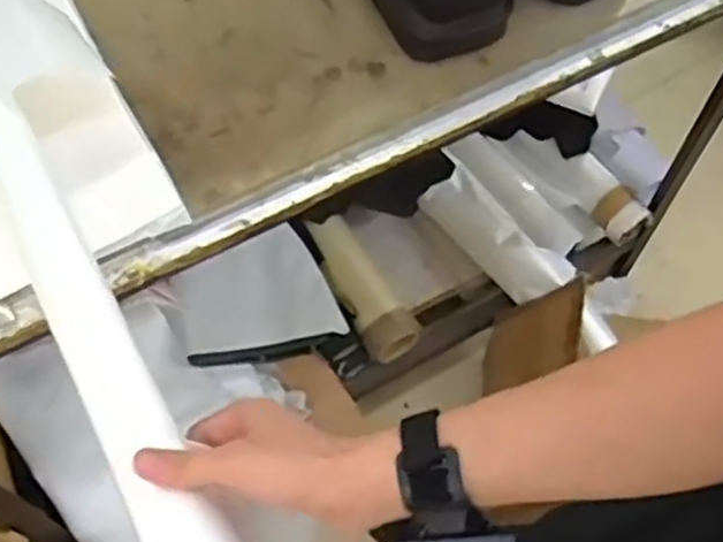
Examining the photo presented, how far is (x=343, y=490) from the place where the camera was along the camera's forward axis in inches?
18.37

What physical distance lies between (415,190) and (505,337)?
32.7cm

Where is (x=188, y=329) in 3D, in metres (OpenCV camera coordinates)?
(-0.276, 0.094, 1.297)

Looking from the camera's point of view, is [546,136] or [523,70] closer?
[523,70]

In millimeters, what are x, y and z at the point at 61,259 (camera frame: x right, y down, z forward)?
(-233, -9, 634)

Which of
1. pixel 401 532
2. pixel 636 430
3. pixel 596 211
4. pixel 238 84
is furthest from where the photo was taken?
pixel 596 211

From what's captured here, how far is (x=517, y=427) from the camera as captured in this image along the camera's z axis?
439 mm

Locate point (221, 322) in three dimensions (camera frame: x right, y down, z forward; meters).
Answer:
(-0.223, 0.083, 1.301)

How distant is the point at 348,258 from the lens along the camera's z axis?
4.907ft

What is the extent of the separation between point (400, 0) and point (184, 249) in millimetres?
357

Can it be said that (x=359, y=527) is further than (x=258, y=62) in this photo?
No

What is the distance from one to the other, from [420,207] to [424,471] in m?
1.146

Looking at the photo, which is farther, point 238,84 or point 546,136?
point 546,136

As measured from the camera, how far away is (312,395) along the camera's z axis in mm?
1417

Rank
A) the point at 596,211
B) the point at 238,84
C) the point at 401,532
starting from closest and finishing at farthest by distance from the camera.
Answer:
the point at 401,532 < the point at 238,84 < the point at 596,211

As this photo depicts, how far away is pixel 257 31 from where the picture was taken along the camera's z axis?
94.0 cm

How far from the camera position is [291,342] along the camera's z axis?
1373mm

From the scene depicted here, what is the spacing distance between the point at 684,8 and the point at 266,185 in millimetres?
550

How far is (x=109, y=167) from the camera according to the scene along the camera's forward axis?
80.3cm

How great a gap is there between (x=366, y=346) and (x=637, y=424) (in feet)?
3.335

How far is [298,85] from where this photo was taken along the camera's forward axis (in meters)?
0.894

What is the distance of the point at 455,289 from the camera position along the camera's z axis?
1550 millimetres

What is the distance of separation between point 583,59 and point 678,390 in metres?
0.613
